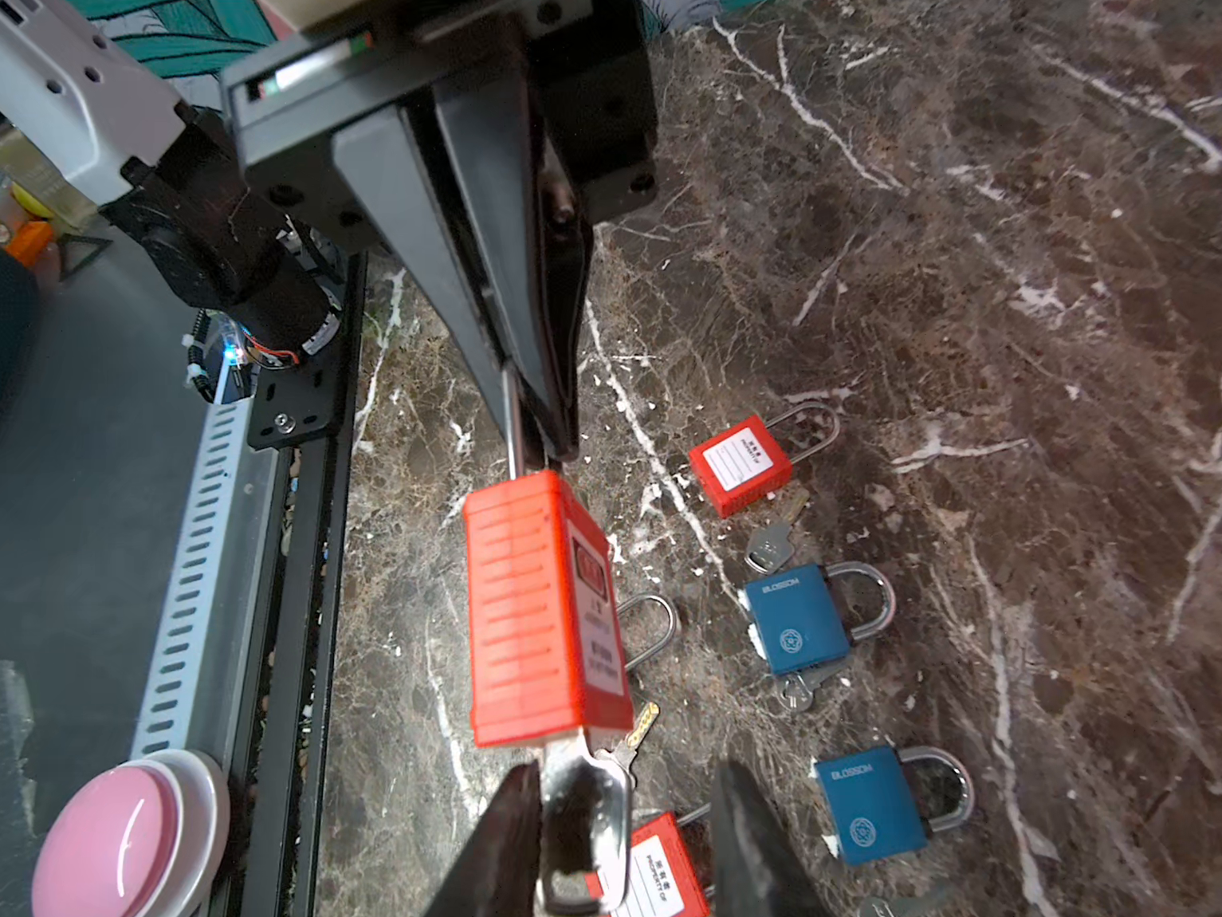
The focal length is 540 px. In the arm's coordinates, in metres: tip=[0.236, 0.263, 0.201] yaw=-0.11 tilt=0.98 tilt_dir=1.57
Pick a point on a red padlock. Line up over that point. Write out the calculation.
Red padlock: at (666, 904)
Going straight down, the gripper lands at: (614, 789)
Offset right in the picture ≈ -0.006 m, ignoring height (the point only appears right of the landing spot because of the viewpoint)
Offset up in the picture ≈ -0.039 m
Picture right, in the arm's axes = (cos(yaw), sin(yaw)) = (cos(-0.11), sin(-0.11)) = (0.994, -0.110)
Picture up, in the arm's axes = (-sin(yaw), cos(yaw)) = (0.110, 0.994)
Move = offset right · picture right + offset up · picture up = -0.006 · (0.994, -0.110) + (-0.039) · (0.110, 0.994) = (-0.010, -0.038) m
Goal = tip + move = (0.236, 0.263) + (-0.010, -0.038) = (0.226, 0.225) m
Length of the move = √((-0.010)² + (-0.038)²) = 0.039 m
Already lined up (within 0.02 m)? 0.039 ≥ 0.02, so no
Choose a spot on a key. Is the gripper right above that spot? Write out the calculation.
Key: at (767, 556)
Going straight down, the gripper lands at: (614, 789)
Offset right in the picture ≈ 0.056 m
Offset up in the picture ≈ 0.107 m
Picture right, in the arm's axes = (cos(yaw), sin(yaw)) = (cos(-0.11), sin(-0.11)) = (0.994, -0.110)
Picture up, in the arm's axes = (-sin(yaw), cos(yaw)) = (0.110, 0.994)
Move = offset right · picture right + offset up · picture up = 0.056 · (0.994, -0.110) + 0.107 · (0.110, 0.994) = (0.067, 0.100) m
Goal = tip + move = (0.236, 0.263) + (0.067, 0.100) = (0.303, 0.363) m
Length of the move = √(0.067² + 0.100²) = 0.120 m
Lined up (within 0.02 m)? 0.120 ≥ 0.02, so no
